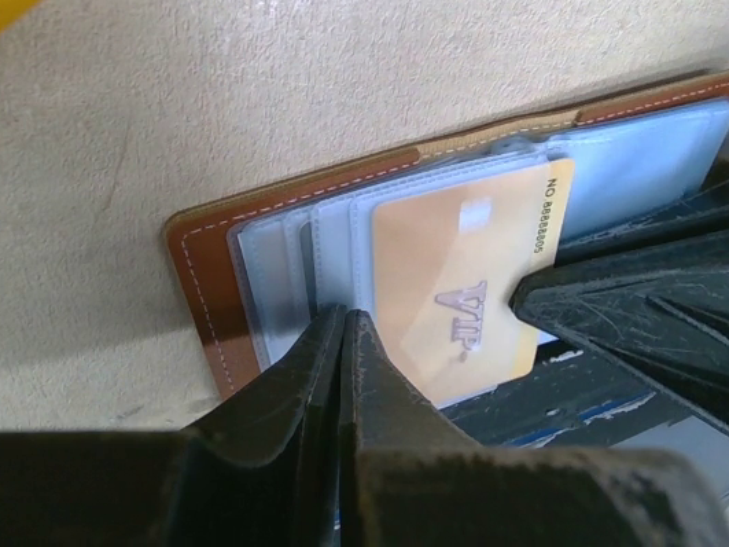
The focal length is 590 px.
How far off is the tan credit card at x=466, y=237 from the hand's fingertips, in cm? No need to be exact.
4 cm.
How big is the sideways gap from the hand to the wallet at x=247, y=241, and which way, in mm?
About 19 mm left.
